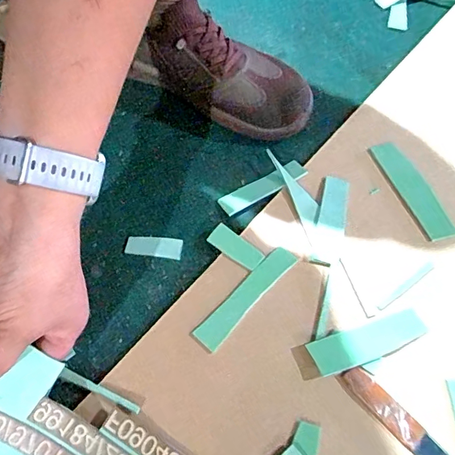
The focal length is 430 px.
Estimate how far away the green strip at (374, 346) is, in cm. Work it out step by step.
Opposite edges: (313, 361), (424, 323)
Actual size ≈ 8.9 cm
Size in the image = √((424 − 313)² + (361 − 323)²) = 117 px
Distance from the camera = focal length × actual size ÷ size in the image = 430 × 8.9 ÷ 117 = 32.7 cm
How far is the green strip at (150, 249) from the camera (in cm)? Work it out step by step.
Opposite edges: (125, 243), (182, 250)
Actual size ≈ 5.0 cm
Size in the image = √((182 − 125)² + (250 − 243)²) = 57 px
Distance from the camera = focal length × actual size ÷ size in the image = 430 × 5.0 ÷ 57 = 37.7 cm
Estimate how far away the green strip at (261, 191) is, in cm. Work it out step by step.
Opposite edges: (222, 209), (302, 166)
Actual size ≈ 8.6 cm
Size in the image = √((302 − 222)² + (209 − 166)²) = 91 px
Distance from the camera = focal length × actual size ÷ size in the image = 430 × 8.6 ÷ 91 = 40.6 cm
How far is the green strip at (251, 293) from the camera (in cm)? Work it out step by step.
Opposite edges: (290, 252), (200, 344)
Actual size ≈ 10.4 cm
Size in the image = √((290 − 200)² + (344 − 252)²) = 129 px
Distance from the camera = focal length × actual size ÷ size in the image = 430 × 10.4 ÷ 129 = 34.7 cm
